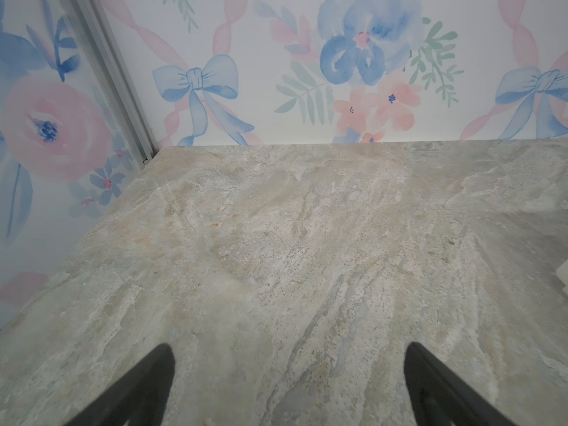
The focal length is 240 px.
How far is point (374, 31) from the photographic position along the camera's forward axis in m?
0.338

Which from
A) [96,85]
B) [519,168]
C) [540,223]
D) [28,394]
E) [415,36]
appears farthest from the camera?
[96,85]

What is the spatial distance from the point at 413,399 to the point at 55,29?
0.493m

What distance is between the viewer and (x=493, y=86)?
0.370m

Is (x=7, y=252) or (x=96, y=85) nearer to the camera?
(x=7, y=252)

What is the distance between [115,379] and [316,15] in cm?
43.5

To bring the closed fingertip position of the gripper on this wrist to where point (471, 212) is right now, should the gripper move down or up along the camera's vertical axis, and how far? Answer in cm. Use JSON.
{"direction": "up", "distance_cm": 5.1}

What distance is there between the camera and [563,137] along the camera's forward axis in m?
0.359

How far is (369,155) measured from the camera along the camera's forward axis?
0.364 meters

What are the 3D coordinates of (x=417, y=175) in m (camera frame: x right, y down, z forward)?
(0.181, -0.047, 0.317)

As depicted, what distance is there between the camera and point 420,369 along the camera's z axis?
8.2 cm

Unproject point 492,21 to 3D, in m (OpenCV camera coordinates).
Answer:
(0.290, -0.249, 0.323)

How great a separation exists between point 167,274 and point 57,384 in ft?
0.318

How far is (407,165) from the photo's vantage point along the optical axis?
336 millimetres

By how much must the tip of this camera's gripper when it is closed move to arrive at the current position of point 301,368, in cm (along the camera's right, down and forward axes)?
(1.0, 5.2, 7.2)

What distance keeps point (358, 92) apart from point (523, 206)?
261 mm

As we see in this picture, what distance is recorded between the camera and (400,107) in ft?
1.284

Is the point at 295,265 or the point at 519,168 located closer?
the point at 295,265

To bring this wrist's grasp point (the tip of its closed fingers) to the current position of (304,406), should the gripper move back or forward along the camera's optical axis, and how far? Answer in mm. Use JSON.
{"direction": "forward", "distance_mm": 57}

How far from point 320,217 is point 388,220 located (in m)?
0.076

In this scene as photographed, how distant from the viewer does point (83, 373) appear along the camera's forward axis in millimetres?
176

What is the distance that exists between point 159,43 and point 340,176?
12.89 inches

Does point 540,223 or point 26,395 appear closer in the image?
point 26,395

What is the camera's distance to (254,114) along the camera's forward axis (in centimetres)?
41.2

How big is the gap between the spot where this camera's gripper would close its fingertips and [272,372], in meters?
0.091

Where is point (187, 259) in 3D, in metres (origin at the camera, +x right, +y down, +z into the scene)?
(-0.098, 0.045, 0.245)

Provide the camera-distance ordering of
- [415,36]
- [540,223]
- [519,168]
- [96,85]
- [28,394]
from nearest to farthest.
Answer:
[28,394] < [540,223] < [519,168] < [415,36] < [96,85]
